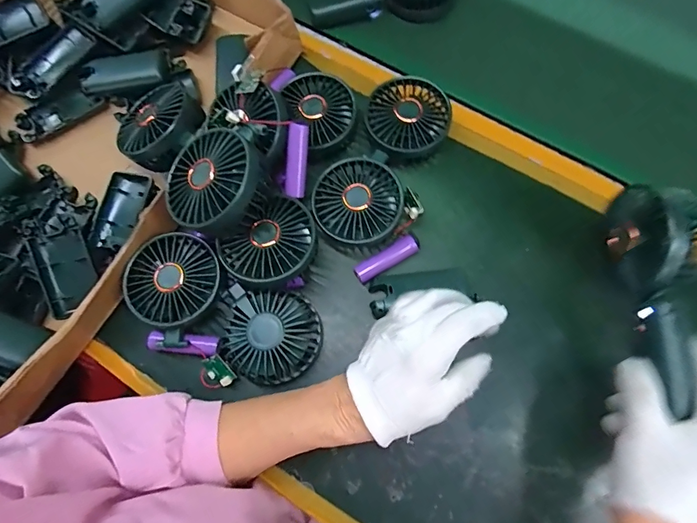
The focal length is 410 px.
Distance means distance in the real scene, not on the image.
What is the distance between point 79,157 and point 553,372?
1.841 feet

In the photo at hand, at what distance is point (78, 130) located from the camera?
1.547 ft

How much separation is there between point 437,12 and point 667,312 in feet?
1.351

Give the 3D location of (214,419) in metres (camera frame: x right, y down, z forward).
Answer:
(-0.109, 0.129, 0.341)

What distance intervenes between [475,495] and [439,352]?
0.163 m

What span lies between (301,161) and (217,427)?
0.782 feet

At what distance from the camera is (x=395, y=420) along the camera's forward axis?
0.976 ft

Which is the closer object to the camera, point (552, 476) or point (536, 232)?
point (552, 476)

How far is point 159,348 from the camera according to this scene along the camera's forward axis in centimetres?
39.0

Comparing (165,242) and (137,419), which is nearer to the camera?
(137,419)

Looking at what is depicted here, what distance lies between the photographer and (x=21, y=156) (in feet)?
1.531

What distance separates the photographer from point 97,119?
1.546 ft

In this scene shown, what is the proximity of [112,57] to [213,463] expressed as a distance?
431 millimetres

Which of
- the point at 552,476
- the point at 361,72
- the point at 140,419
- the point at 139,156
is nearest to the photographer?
the point at 140,419

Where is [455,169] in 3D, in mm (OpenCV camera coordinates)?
(116, -100, 442)

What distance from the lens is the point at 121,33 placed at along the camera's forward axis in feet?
1.551

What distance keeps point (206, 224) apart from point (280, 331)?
11.0 cm

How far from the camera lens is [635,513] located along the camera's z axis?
263mm

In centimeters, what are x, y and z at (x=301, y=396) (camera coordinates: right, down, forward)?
(-3.8, 11.0, 34.0)

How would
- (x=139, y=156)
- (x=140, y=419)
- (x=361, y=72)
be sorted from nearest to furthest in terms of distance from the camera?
1. (x=140, y=419)
2. (x=139, y=156)
3. (x=361, y=72)

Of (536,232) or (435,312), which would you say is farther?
(536,232)

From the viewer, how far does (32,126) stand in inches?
18.43

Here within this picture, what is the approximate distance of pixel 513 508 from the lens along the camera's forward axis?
0.356 meters
